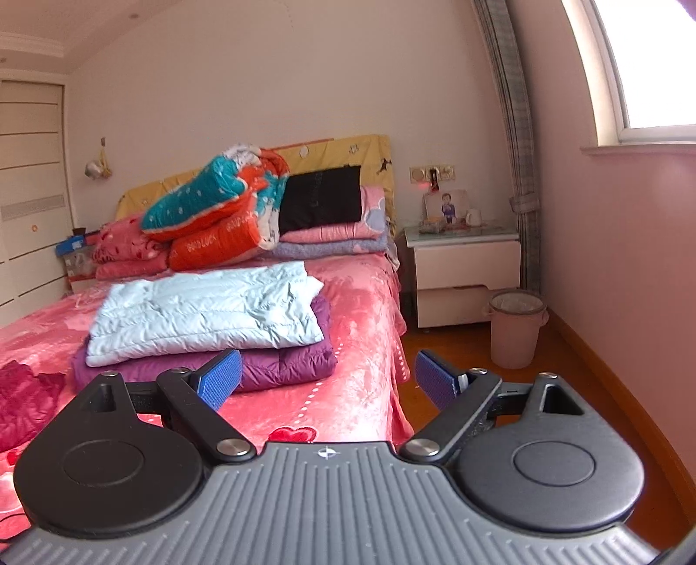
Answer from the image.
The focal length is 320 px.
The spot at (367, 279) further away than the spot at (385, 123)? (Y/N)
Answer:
N
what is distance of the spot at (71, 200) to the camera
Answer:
2.21 m
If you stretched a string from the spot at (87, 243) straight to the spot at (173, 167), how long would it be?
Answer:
1.03 m
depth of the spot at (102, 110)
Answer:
1.94 m
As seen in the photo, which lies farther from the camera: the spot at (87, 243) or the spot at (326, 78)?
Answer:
the spot at (87, 243)
